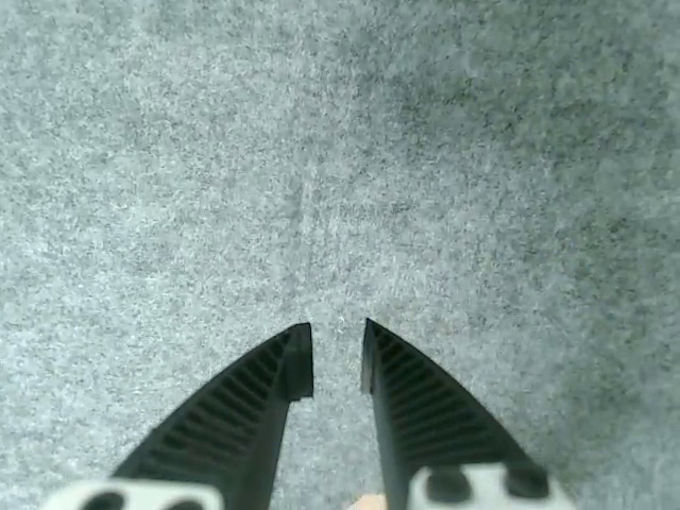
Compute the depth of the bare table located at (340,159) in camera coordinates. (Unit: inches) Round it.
About 8 inches
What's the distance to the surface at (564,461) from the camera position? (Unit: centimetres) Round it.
About 24 centimetres
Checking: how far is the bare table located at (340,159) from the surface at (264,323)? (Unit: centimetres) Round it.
About 8 centimetres
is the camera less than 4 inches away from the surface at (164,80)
No
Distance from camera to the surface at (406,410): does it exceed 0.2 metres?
No
